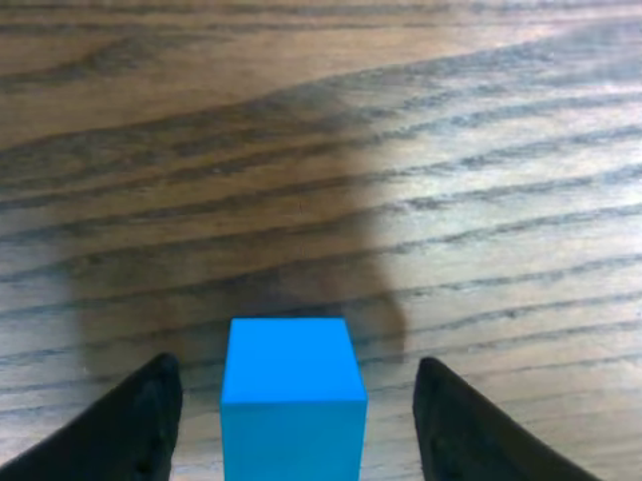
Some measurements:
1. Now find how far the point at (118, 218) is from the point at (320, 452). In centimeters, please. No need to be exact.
6 cm
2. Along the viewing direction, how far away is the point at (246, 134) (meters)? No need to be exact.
0.08 m
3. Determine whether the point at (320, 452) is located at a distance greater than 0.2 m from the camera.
nope
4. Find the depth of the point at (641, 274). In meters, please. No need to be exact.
0.10 m
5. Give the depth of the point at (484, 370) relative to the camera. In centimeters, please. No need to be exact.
11 cm
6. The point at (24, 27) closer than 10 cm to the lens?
yep
